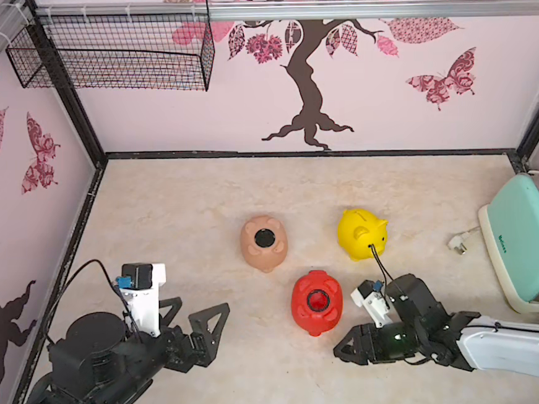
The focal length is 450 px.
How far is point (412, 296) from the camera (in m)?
0.71
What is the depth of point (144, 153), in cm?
126.1
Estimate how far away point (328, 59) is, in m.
1.07
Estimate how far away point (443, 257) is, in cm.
103.4
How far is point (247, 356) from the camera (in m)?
0.89
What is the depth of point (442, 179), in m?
1.19
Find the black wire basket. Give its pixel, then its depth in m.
(66, 54), 1.227 m
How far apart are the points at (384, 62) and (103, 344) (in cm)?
88.0
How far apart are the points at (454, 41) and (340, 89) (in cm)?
29.0
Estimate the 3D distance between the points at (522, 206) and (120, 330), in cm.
78.6
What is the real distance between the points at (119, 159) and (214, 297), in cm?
53.3
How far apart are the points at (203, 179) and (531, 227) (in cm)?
77.8
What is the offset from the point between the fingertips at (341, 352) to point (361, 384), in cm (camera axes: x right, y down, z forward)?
3.7, 6.2, 0.2
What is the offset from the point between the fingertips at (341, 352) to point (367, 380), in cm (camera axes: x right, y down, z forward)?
4.9, 5.6, 0.5
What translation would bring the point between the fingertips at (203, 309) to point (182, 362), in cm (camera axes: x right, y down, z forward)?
-0.6, 4.3, -9.9
